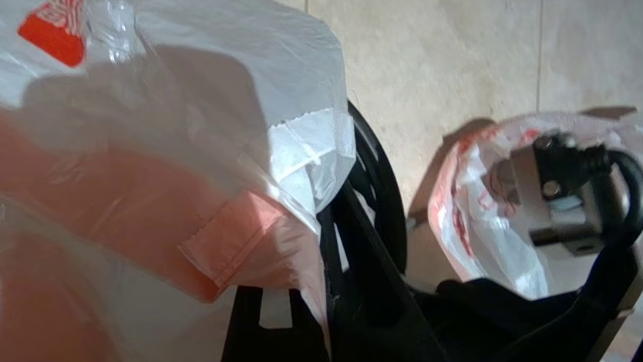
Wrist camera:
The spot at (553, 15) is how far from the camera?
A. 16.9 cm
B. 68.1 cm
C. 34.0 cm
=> B
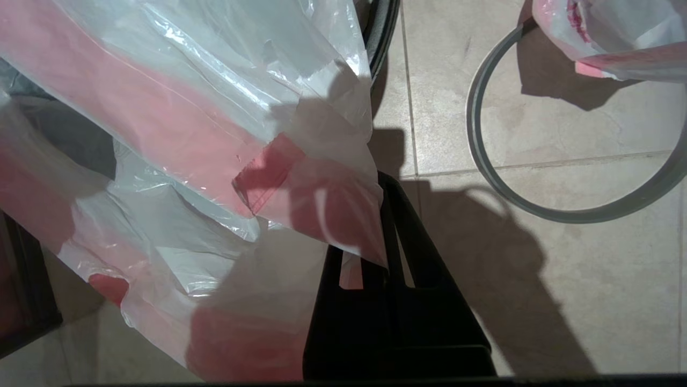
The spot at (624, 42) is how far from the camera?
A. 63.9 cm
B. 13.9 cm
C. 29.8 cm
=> C
